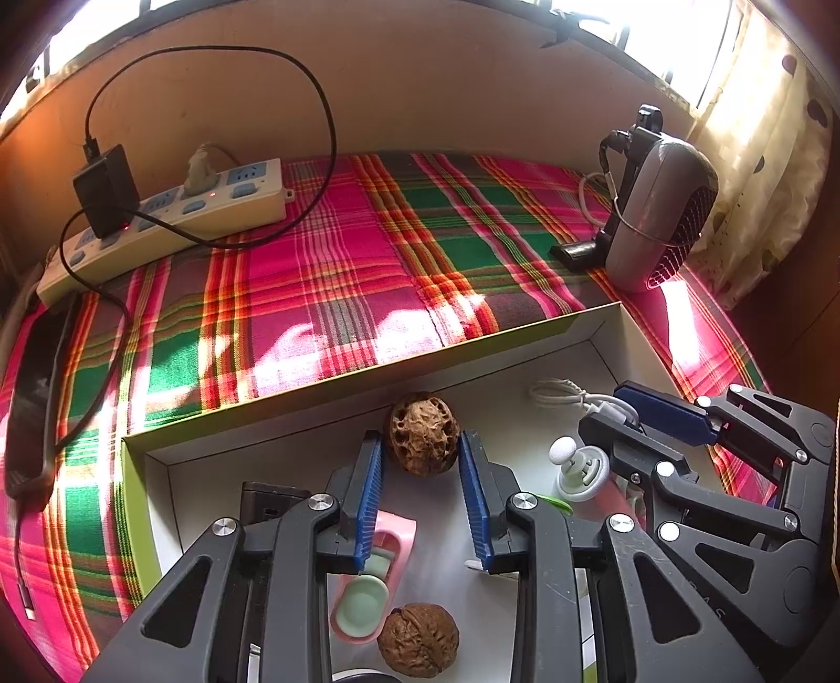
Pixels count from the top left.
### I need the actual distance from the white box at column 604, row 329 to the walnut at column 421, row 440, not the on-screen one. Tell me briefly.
It's about 5.0 in.

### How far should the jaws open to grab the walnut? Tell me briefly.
1.0 in or so.

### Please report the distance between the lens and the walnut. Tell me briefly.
Maybe 4.2 in.

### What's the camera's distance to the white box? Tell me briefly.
6.5 in.

